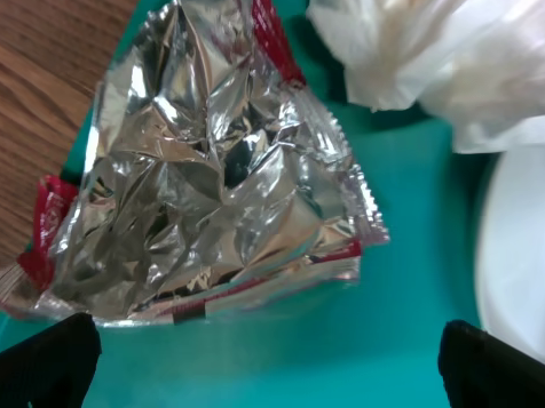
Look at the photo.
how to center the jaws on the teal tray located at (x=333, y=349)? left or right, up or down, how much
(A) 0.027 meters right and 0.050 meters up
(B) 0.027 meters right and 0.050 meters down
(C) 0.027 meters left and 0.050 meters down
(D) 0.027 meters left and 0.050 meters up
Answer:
B
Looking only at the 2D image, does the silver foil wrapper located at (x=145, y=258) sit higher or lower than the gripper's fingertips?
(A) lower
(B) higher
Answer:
B
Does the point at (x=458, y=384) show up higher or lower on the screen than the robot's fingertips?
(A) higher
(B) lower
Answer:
B
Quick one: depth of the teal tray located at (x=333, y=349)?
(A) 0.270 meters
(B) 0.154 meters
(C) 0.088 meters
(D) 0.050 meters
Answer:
B
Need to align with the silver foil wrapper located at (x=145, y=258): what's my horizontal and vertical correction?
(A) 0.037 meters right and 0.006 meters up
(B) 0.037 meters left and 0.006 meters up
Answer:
B
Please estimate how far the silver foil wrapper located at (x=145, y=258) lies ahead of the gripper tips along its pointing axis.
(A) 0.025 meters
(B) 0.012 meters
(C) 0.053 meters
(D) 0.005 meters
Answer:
A
